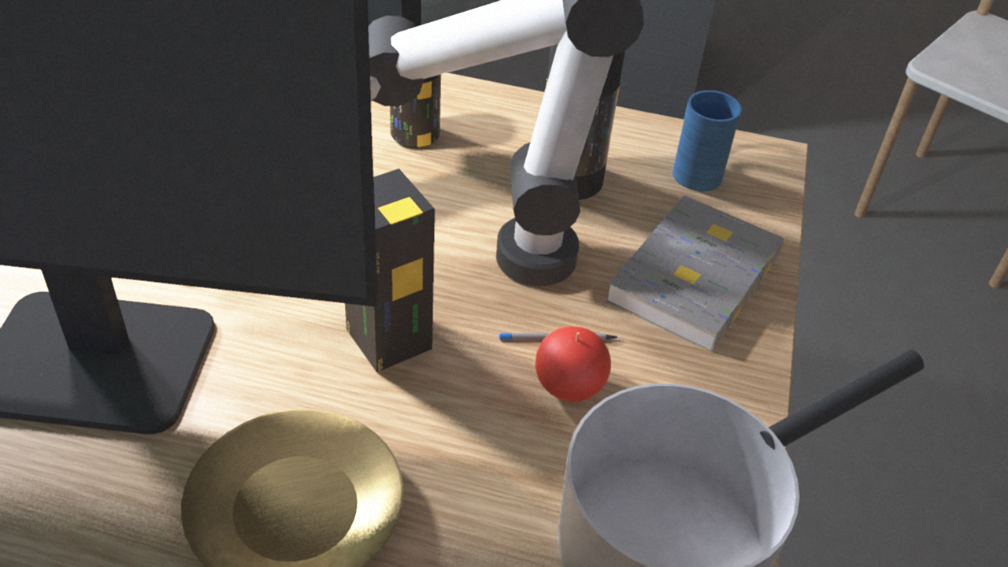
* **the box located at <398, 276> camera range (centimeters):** 101.2
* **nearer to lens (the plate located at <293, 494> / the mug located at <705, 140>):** plate
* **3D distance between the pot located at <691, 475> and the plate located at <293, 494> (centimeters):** 38.9
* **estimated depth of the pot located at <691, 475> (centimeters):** 101.7
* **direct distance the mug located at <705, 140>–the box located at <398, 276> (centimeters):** 48.6
